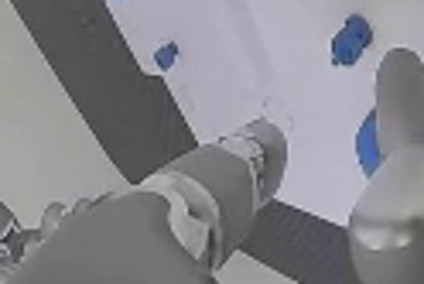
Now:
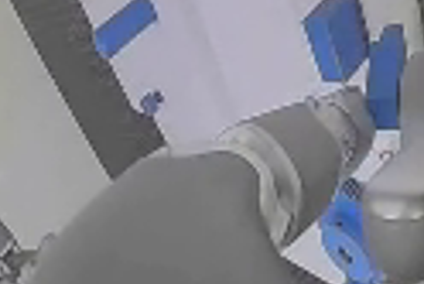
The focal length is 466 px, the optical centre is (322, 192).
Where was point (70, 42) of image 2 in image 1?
[68, 9]
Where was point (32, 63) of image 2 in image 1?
[26, 59]
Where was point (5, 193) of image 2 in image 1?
[5, 194]
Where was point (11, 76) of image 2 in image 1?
[6, 75]
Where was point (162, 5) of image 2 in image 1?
out of view
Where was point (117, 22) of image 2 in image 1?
out of view
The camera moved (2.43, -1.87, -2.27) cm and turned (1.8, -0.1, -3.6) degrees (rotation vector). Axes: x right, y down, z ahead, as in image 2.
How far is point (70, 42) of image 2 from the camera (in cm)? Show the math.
Same point in image 1: (68, 9)
Lens distortion: too large to triangulate
Depth by eye ≈ 45.3 cm
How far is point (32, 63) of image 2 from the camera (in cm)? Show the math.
Same point in image 1: (26, 59)
Lens distortion: too large to triangulate
Depth by eye ≈ 130.2 cm
